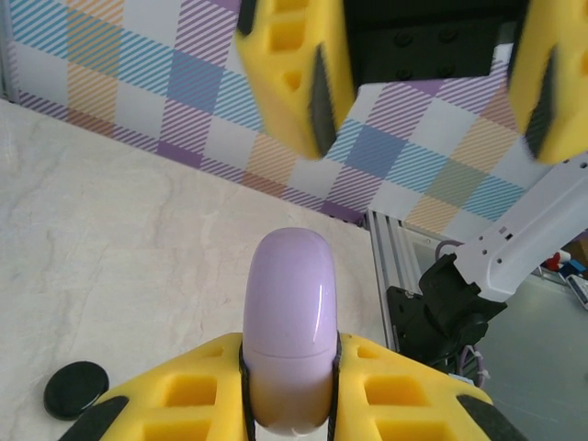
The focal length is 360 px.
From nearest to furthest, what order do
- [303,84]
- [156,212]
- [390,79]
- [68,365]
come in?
[303,84] → [390,79] → [68,365] → [156,212]

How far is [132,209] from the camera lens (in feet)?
1.692

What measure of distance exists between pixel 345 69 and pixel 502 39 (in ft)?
0.204

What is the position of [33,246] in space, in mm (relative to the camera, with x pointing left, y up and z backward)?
(296, -29, -415)

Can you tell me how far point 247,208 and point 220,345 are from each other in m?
0.538

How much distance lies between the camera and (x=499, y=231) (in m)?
0.383

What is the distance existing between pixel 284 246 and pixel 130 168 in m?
0.575

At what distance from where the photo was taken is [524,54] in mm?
102

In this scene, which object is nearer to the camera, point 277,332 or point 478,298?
point 277,332

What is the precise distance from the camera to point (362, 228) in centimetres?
72.9

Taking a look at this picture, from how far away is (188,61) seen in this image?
0.613 m

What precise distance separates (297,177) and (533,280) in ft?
1.830

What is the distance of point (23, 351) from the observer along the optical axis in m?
0.330

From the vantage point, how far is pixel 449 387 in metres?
0.063

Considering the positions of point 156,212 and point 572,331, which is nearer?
point 156,212

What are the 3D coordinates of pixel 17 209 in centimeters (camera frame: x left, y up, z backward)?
(33.8, 1.5, -44.6)

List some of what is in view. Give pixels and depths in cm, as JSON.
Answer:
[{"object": "black disc", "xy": [76, 389], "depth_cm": 30.7}, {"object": "closed lavender charging case", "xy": [291, 304], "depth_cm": 6.9}]

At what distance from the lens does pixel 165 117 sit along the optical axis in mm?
674
